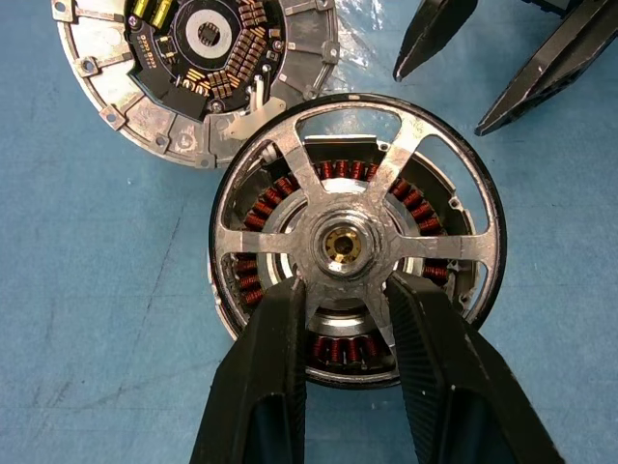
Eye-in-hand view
Query: how far away is the spot at pixel (416, 175) from the camera in this shot
Answer in centimeters.
Result: ~11.0 cm
Query: Find the depth of the spot at pixel (234, 303). Answer in centimeters.
Result: ~10.7 cm
Query: Out of the spot at pixel (393, 312) and the spot at pixel (360, 153), which one is the farther away?
Result: the spot at pixel (360, 153)
